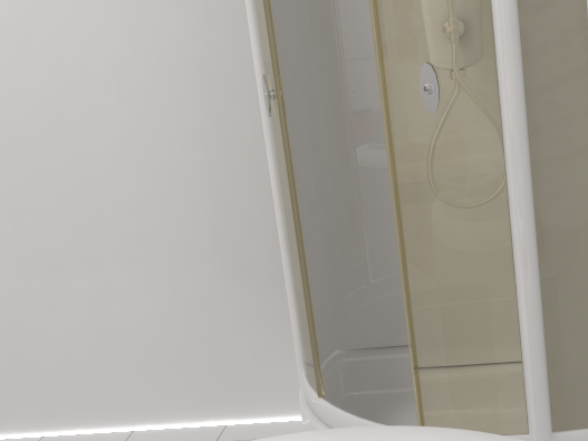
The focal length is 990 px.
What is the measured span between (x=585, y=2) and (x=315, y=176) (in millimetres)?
1243

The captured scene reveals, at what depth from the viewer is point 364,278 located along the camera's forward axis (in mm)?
3160

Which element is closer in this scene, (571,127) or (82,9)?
(571,127)

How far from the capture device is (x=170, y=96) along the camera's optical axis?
10.4 feet

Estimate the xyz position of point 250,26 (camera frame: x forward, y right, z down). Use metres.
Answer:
(2.72, -0.12, -0.53)

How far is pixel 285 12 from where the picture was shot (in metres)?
2.99

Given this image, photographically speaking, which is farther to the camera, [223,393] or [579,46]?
[223,393]

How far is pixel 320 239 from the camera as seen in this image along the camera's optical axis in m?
3.15

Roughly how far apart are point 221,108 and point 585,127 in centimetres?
137

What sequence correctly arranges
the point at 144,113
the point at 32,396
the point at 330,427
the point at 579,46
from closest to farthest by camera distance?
the point at 579,46, the point at 330,427, the point at 144,113, the point at 32,396

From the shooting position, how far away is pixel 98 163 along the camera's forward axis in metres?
3.27

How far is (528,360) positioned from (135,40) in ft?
5.45

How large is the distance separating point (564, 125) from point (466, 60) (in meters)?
0.25

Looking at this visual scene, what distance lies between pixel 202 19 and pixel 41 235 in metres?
0.91

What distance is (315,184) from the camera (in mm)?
3126

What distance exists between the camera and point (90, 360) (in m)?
3.43

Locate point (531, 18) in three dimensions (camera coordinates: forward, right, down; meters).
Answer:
(2.06, 0.50, -0.42)

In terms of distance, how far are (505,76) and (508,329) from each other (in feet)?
1.86

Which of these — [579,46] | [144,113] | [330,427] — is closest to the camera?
[579,46]

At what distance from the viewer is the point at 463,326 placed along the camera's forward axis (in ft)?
7.32

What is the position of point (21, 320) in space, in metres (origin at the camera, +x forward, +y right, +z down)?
(3.45, -0.93, 0.35)

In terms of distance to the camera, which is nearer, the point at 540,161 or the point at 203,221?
the point at 540,161

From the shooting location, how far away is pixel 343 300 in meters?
3.19
